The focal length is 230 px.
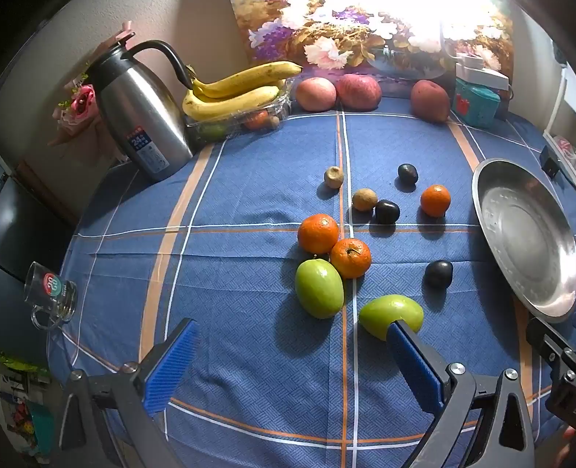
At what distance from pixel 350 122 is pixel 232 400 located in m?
0.40

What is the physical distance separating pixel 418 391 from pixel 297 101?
1.382ft

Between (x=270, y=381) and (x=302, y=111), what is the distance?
0.41 meters

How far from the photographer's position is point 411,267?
0.636 feet

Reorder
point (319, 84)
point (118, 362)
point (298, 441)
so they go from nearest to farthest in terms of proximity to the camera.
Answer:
point (298, 441) → point (118, 362) → point (319, 84)

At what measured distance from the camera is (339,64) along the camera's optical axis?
13.19 inches

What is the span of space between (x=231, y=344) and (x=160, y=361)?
0.445 feet

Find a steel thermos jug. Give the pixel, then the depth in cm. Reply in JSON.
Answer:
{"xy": [141, 110], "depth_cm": 25.9}

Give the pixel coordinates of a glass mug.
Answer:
(50,295)

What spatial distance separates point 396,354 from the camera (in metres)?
0.09

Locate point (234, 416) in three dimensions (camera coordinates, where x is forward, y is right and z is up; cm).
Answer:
(15.1, -5.1, -16.6)

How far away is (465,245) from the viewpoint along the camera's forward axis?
190 mm

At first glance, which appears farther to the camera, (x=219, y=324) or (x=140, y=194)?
(x=140, y=194)

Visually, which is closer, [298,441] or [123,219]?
[298,441]

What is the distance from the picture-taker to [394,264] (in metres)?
0.20

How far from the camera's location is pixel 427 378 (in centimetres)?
6.0

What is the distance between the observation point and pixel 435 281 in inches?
6.69

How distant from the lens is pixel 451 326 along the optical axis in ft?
0.51

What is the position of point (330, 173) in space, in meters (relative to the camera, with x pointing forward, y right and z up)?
(0.250, 0.049, 0.071)
